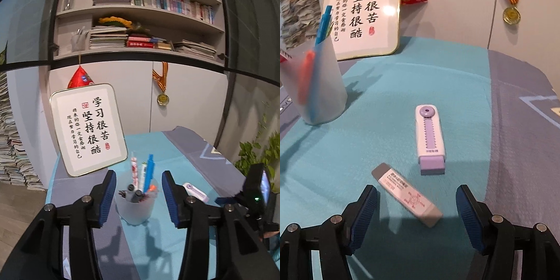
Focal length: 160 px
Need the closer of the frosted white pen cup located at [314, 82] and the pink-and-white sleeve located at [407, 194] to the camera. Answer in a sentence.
In this photo, of the frosted white pen cup located at [314, 82] and the pink-and-white sleeve located at [407, 194], the one closer to the camera is the pink-and-white sleeve.
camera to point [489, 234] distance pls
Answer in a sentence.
From where the picture was taken, point [489, 234] is about 6.4 cm away.
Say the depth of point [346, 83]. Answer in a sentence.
From where the picture was taken, point [346, 83] is about 23.4 cm away.
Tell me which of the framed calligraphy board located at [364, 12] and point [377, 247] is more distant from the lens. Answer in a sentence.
In this photo, of the framed calligraphy board located at [364, 12] and point [377, 247], the more distant one is the framed calligraphy board located at [364, 12].
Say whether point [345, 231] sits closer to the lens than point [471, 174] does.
Yes
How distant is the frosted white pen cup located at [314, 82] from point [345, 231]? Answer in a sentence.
A straight line from point [345, 231] to the frosted white pen cup located at [314, 82] would be 14.9 cm long.
